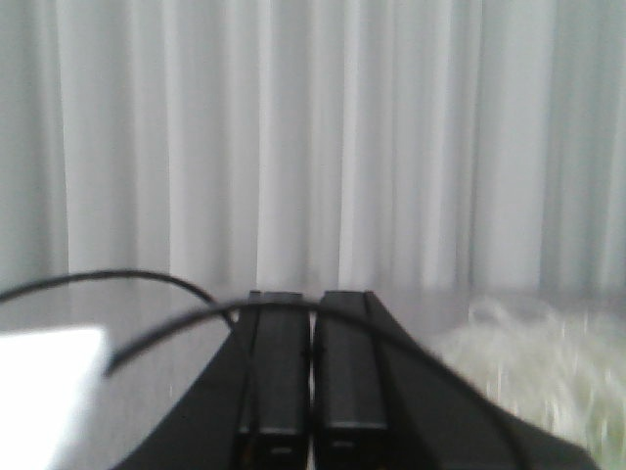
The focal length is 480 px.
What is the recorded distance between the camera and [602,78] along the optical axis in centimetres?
71.7

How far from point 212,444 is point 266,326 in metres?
0.036

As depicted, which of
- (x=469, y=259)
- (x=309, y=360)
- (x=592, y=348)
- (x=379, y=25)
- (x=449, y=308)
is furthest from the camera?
(x=469, y=259)

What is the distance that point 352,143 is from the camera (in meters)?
0.707

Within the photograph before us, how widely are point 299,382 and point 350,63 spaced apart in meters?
0.666

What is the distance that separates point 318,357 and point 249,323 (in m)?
0.015

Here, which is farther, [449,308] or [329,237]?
[329,237]

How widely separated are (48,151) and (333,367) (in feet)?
2.553

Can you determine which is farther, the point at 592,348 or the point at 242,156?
the point at 242,156

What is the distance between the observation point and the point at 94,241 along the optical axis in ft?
2.374

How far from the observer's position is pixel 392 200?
0.758 m

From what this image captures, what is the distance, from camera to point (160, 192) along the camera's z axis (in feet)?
2.395

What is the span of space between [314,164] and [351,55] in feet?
0.557

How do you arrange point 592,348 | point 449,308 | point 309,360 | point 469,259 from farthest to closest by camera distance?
point 469,259 > point 449,308 > point 592,348 > point 309,360

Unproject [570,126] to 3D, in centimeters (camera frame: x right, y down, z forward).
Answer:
(39.1, -13.1, 73.5)

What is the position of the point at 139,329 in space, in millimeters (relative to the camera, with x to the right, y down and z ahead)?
(-193, 129, 534)

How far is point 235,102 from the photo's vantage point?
0.729 meters

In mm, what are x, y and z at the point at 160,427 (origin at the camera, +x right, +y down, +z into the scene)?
(-21, 29, 65)

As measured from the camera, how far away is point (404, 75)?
72.6cm

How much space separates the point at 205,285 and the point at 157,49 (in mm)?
359

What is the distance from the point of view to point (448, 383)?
0.076 meters

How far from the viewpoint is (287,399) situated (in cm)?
7.5

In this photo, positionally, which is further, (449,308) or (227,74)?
(227,74)
